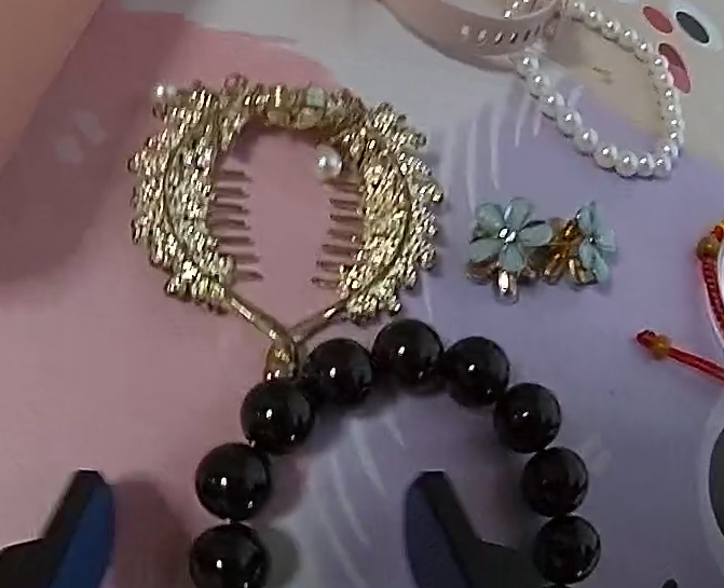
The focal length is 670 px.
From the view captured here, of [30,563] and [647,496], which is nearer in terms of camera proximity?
[30,563]

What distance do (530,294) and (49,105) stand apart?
0.429 ft

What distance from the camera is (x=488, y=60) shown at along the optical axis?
195mm

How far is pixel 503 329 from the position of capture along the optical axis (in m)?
0.157

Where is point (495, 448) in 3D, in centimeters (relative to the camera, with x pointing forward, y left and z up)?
(14.5, -3.1, -3.4)

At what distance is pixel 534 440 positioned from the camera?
0.138 meters

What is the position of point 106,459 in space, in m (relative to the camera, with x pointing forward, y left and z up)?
(0.122, 0.050, -0.033)

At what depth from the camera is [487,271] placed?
160 mm

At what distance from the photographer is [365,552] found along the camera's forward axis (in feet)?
0.421

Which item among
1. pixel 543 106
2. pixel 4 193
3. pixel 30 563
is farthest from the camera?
pixel 543 106

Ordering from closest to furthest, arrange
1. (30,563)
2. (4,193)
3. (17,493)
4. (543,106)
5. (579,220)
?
(30,563)
(17,493)
(4,193)
(579,220)
(543,106)

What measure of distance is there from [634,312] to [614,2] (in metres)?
0.136

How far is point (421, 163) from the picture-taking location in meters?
0.161

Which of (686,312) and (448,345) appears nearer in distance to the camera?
(448,345)

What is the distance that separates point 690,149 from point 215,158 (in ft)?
0.520

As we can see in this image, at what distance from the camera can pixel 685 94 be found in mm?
219

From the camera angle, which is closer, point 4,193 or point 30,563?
point 30,563

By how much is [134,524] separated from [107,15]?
13.8 centimetres

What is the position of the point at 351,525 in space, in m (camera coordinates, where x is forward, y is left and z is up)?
(0.130, 0.001, -0.047)

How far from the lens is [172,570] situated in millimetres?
117

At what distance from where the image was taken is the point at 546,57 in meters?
0.204

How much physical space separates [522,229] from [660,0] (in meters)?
0.160

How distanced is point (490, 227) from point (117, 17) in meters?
0.118
